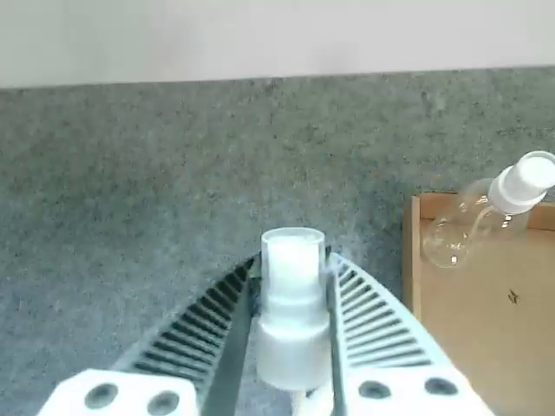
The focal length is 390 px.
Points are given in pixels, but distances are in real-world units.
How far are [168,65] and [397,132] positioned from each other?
0.714 feet

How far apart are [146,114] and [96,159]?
61 mm

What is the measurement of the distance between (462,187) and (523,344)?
0.409ft

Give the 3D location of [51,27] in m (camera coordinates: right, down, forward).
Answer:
(-0.186, -0.149, 0.325)

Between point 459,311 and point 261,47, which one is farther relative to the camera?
point 261,47

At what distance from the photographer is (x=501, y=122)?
34.2 cm

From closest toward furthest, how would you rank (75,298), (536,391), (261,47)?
1. (536,391)
2. (75,298)
3. (261,47)

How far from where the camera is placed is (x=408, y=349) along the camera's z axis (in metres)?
0.087

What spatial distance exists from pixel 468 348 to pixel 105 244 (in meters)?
0.292

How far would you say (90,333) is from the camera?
303 millimetres

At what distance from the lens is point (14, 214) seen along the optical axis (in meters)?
0.342

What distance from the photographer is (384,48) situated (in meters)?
0.347

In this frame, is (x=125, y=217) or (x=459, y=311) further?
(x=125, y=217)

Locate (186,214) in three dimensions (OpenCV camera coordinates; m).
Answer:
(-0.076, 0.006, 0.331)

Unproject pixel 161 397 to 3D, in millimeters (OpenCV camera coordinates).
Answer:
(-22, 36, 74)

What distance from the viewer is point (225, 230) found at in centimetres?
32.4

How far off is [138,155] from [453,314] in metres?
0.291

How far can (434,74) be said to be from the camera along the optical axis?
14.33 inches

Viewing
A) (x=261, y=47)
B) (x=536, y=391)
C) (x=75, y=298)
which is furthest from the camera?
(x=261, y=47)

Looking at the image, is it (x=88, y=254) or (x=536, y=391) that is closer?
(x=536, y=391)

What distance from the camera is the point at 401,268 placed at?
11.97 inches

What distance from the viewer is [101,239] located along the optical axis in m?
0.329

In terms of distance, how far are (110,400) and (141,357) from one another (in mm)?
13
